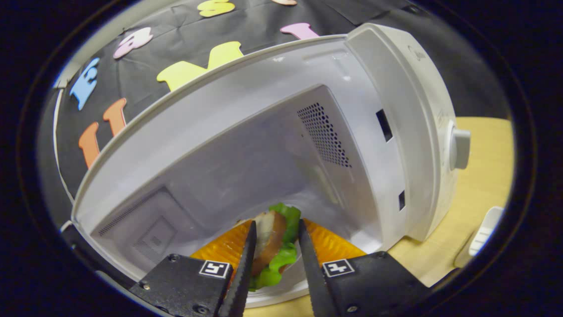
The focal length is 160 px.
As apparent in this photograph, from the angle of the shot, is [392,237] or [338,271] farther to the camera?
[392,237]

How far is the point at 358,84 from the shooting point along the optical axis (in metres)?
0.08

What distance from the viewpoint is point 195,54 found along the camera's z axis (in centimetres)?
42.4

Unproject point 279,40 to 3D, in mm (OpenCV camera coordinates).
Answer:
(4, -540, 473)

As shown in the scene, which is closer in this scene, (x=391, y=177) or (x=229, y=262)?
(x=229, y=262)

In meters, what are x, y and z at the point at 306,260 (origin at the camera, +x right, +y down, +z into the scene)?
(0.016, 0.067, 0.074)

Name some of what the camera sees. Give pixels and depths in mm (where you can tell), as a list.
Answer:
- microwave (299, 140)
- sandwich (273, 242): 105 mm

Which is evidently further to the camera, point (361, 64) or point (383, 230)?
point (383, 230)

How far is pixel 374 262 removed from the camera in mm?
54

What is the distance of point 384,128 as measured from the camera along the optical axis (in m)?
0.09

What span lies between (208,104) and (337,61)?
0.08 meters

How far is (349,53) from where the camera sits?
2.84 inches

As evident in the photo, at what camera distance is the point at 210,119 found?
0.218 ft

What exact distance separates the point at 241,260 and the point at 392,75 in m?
0.16

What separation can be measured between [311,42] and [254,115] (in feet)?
0.20

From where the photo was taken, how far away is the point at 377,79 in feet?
0.25

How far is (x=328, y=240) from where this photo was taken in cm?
9.4

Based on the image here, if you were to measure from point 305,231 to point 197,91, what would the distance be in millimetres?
126
